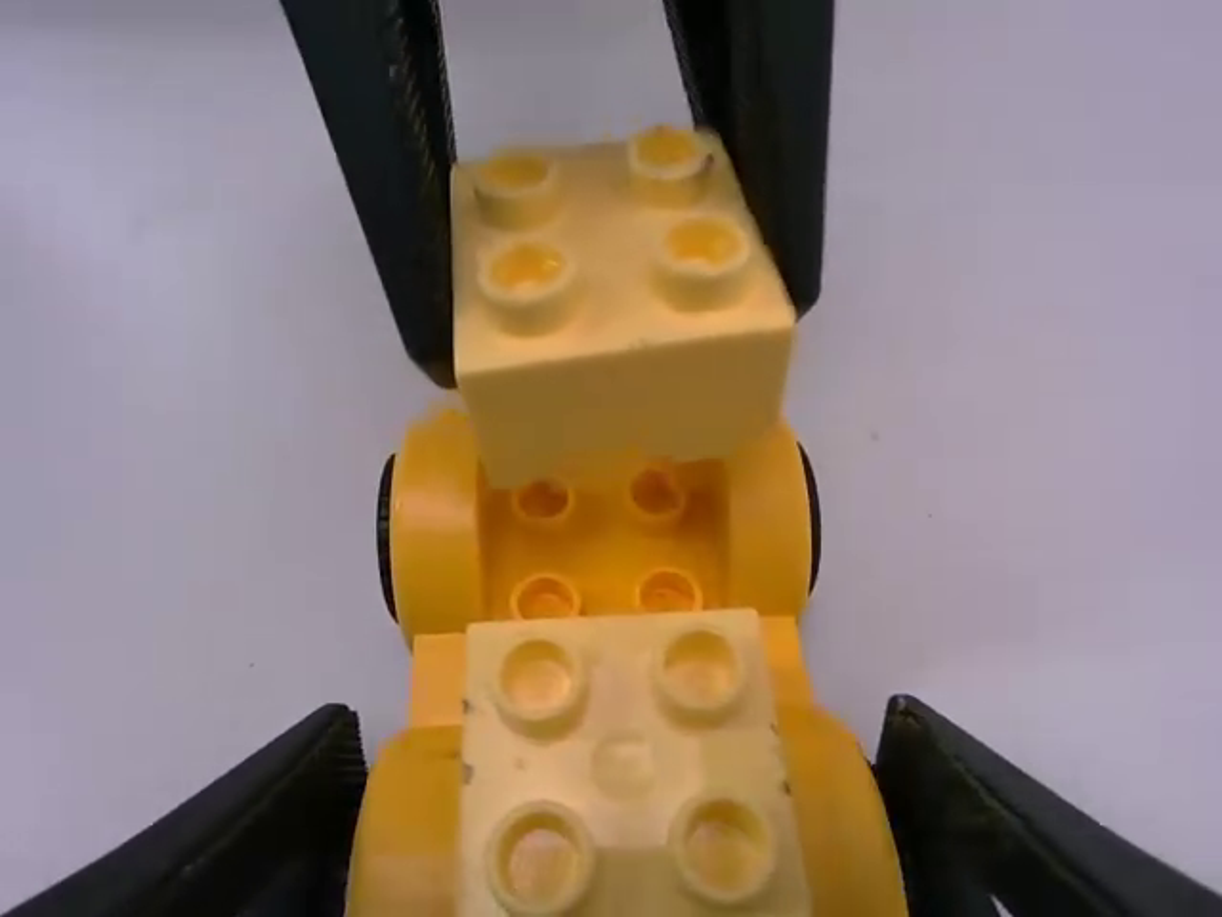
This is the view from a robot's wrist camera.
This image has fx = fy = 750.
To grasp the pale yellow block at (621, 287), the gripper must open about 3.2cm.
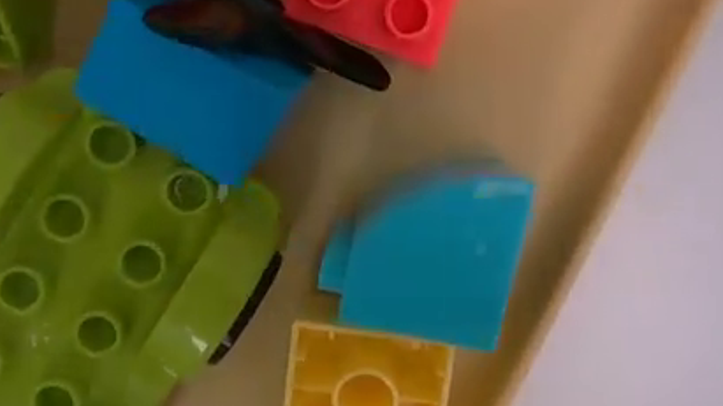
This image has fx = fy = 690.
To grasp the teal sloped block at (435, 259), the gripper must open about 3.6cm.
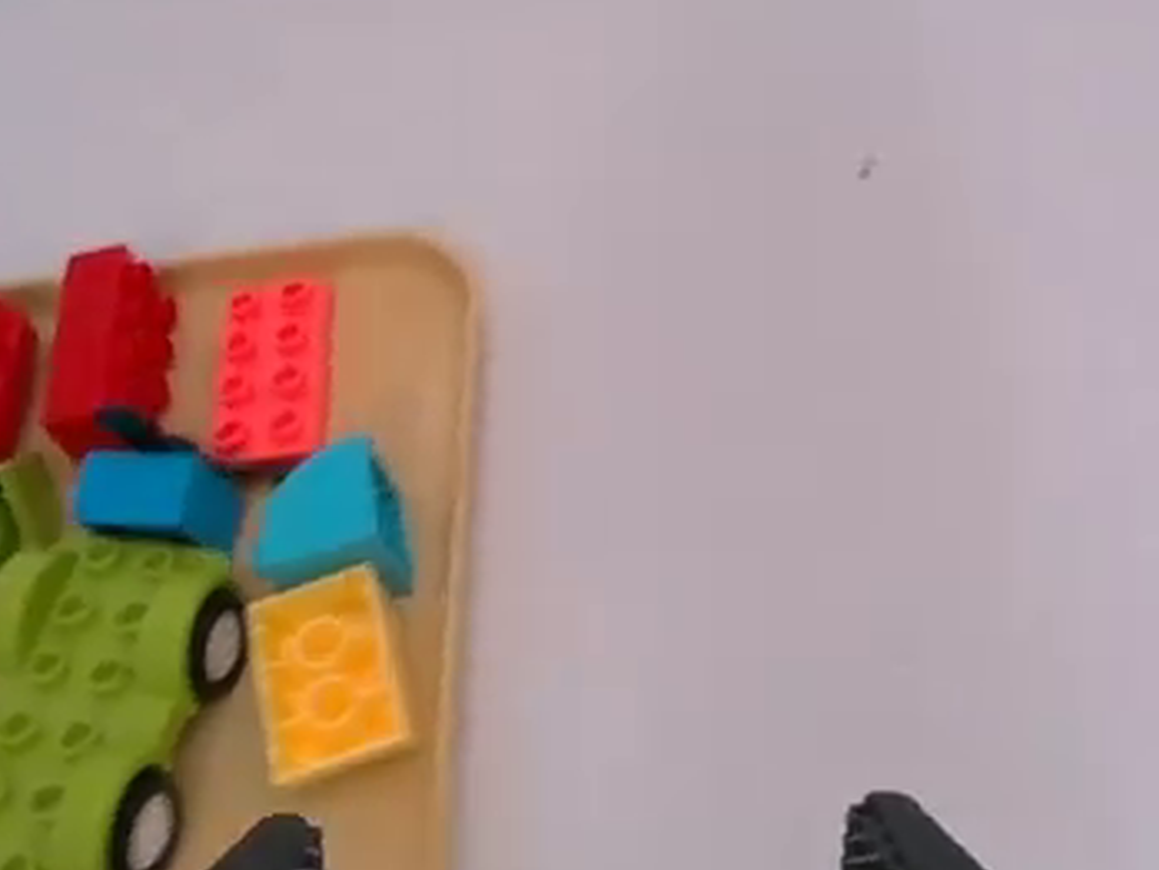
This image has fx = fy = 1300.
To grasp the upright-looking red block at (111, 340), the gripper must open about 3.6cm.
